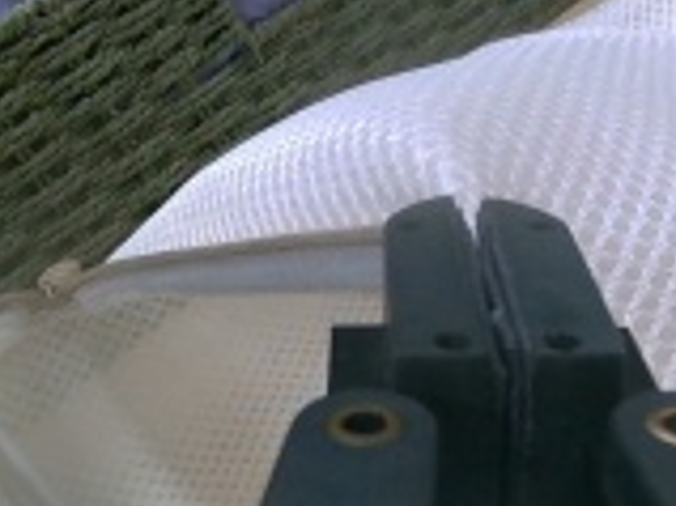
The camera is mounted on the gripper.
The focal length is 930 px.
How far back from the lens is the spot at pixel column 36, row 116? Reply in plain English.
Along the camera's viewing axis, the spot at pixel column 36, row 116 is 286 millimeters out.
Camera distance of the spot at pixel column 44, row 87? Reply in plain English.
The photo places the spot at pixel column 44, row 87 at a depth of 284 millimeters.
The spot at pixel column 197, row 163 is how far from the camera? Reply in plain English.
The camera is separated from the spot at pixel column 197, row 163 by 320 millimeters.
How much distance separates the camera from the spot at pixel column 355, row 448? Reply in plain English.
From where the picture was taken, the spot at pixel column 355, row 448 is about 69 millimeters away.
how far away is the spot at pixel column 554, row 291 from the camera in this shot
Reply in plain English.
Seen from the camera, the spot at pixel column 554, row 291 lies at a depth of 88 millimeters.
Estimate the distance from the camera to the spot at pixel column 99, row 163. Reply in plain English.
The spot at pixel column 99, row 163 appears at a camera distance of 303 millimeters.
